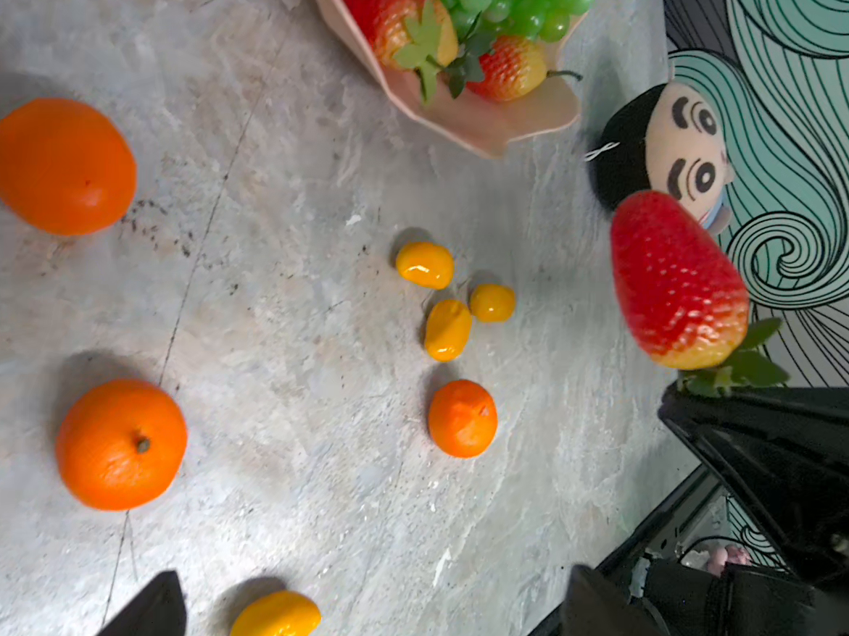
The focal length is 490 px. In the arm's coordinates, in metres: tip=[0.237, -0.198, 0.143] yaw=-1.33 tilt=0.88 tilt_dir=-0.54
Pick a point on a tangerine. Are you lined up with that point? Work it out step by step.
Tangerine: at (122, 435)
Going straight down, the gripper lands at: (181, 482)
Error right in the picture: about -0.022 m
Error up in the picture: about 0.019 m
Picture right, in the arm's axes = (cos(yaw), sin(yaw)) = (cos(-1.33), sin(-1.33)) = (0.238, -0.971)
Picture up, in the arm's axes = (-sin(yaw), cos(yaw)) = (0.971, 0.238)
Move = error right * picture right + error up * picture up = -0.022 * (0.238, -0.971) + 0.019 * (0.971, 0.238) = (0.013, 0.026) m
Goal = tip + move = (0.237, -0.198) + (0.013, 0.026) = (0.250, -0.172) m
Distance to move = sqrt(0.013^2 + 0.026^2) = 0.029 m
Lined up (within 0.02 m)? 0.029 >= 0.02, so no
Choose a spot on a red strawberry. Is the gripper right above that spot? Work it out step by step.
Red strawberry: at (684, 296)
Going straight down, the gripper lands at: (181, 482)
Error right in the picture: about 0.115 m
Error up in the picture: about 0.060 m
Picture right, in the arm's axes = (cos(yaw), sin(yaw)) = (cos(-1.33), sin(-1.33)) = (0.238, -0.971)
Picture up, in the arm's axes = (-sin(yaw), cos(yaw)) = (0.971, 0.238)
Move = error right * picture right + error up * picture up = 0.115 * (0.238, -0.971) + 0.060 * (0.971, 0.238) = (0.086, -0.097) m
Goal = tip + move = (0.237, -0.198) + (0.086, -0.097) = (0.323, -0.295) m
Distance to move = sqrt(0.086^2 + (-0.097)^2) = 0.130 m
Lined up (within 0.02 m)? 0.130 >= 0.02, so no
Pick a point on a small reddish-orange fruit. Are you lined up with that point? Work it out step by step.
Small reddish-orange fruit: at (60, 158)
Going straight down, the gripper lands at: (181, 482)
Error right in the picture: about -0.045 m
Error up in the picture: about 0.102 m
Picture right, in the arm's axes = (cos(yaw), sin(yaw)) = (cos(-1.33), sin(-1.33)) = (0.238, -0.971)
Picture up, in the arm's axes = (-sin(yaw), cos(yaw)) = (0.971, 0.238)
Move = error right * picture right + error up * picture up = -0.045 * (0.238, -0.971) + 0.102 * (0.971, 0.238) = (0.088, 0.068) m
Goal = tip + move = (0.237, -0.198) + (0.088, 0.068) = (0.325, -0.130) m
Distance to move = sqrt(0.088^2 + 0.068^2) = 0.111 m
Lined up (within 0.02 m)? 0.111 >= 0.02, so no
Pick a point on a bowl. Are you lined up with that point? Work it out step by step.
Bowl: at (510, 124)
Going straight down, the gripper lands at: (181, 482)
Error right in the picture: about 0.167 m
Error up in the picture: about 0.168 m
Picture right, in the arm's axes = (cos(yaw), sin(yaw)) = (cos(-1.33), sin(-1.33)) = (0.238, -0.971)
Picture up, in the arm's axes = (-sin(yaw), cos(yaw)) = (0.971, 0.238)
Move = error right * picture right + error up * picture up = 0.167 * (0.238, -0.971) + 0.168 * (0.971, 0.238) = (0.203, -0.122) m
Goal = tip + move = (0.237, -0.198) + (0.203, -0.122) = (0.440, -0.320) m
Distance to move = sqrt(0.203^2 + (-0.122)^2) = 0.237 m
Lined up (within 0.02 m)? 0.237 >= 0.02, so no
